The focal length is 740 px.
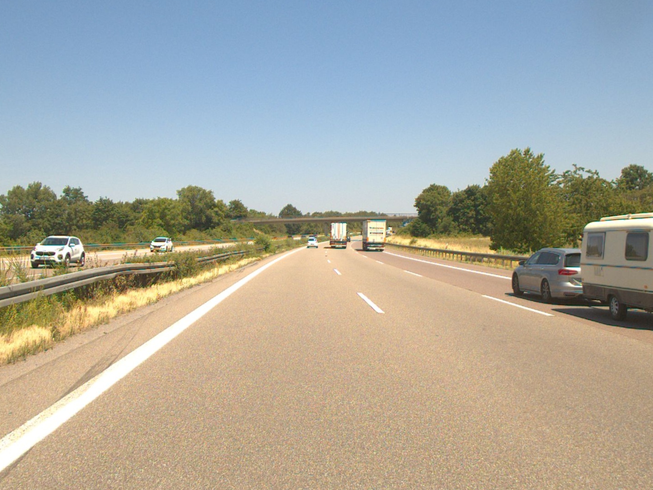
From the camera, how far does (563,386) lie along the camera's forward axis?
805cm

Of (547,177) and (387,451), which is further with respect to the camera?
(547,177)

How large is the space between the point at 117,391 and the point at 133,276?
13827 millimetres

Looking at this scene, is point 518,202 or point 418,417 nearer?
point 418,417

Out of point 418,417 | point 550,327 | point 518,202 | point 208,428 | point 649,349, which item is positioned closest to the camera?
point 208,428

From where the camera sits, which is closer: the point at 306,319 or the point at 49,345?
the point at 49,345

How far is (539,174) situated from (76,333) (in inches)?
2021

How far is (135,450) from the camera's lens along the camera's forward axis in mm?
5393

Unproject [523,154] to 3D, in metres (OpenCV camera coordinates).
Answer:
(16.43, -7.18, 61.90)

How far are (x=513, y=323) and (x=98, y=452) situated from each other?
10.5 meters

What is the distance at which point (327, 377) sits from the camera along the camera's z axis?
835 centimetres

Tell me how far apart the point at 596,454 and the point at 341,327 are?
26.2 feet

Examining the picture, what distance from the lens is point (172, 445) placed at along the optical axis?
5512mm

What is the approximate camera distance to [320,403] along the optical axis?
7008 mm

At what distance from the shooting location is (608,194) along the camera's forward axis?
64.6 meters

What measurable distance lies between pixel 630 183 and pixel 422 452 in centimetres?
6502

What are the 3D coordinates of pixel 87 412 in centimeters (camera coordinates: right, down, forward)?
(-212, 142, 657)

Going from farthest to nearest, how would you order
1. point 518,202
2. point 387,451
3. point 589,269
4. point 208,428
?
1. point 518,202
2. point 589,269
3. point 208,428
4. point 387,451

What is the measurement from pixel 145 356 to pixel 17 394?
2.52m

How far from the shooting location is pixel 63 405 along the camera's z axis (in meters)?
6.80

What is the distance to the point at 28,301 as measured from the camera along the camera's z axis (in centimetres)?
1217

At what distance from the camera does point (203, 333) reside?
12.1 meters

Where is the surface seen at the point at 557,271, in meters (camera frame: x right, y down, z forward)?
(6.05, 0.67, 19.47)
